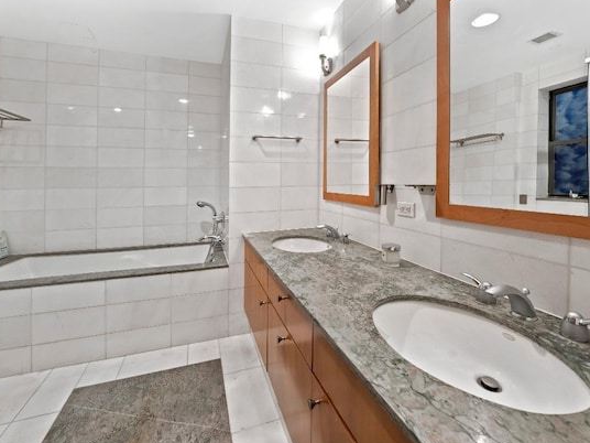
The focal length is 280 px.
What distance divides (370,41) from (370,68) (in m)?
0.19

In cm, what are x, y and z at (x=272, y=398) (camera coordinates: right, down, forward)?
(-13, 100, 156)

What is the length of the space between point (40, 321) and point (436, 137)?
8.23ft

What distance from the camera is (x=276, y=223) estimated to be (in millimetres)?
2234

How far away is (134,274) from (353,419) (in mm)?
1855

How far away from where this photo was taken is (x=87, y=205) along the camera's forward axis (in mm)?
2574

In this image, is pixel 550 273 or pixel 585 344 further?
pixel 550 273

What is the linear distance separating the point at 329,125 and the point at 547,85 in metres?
1.45

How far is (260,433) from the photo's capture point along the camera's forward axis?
4.36ft

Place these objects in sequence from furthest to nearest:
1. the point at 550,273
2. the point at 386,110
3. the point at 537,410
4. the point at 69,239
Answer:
the point at 69,239 > the point at 386,110 > the point at 550,273 > the point at 537,410

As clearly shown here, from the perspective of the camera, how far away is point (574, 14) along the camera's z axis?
75 cm

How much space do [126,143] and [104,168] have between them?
0.31 m

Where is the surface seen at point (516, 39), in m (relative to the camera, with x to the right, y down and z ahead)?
(0.68, -0.56, 0.87)

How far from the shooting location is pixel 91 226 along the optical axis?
2.59 meters

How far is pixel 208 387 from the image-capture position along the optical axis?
164cm

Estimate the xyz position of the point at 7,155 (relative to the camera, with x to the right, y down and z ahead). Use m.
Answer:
(-2.45, -0.55, 2.32)

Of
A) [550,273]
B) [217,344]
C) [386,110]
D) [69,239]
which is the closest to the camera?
[550,273]

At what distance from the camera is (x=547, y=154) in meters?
0.79

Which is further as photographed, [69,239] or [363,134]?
[69,239]

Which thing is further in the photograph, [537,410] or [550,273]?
[550,273]

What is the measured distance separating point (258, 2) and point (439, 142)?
163cm

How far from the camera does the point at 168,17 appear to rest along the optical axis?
2.07 metres

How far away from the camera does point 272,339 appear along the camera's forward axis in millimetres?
1355
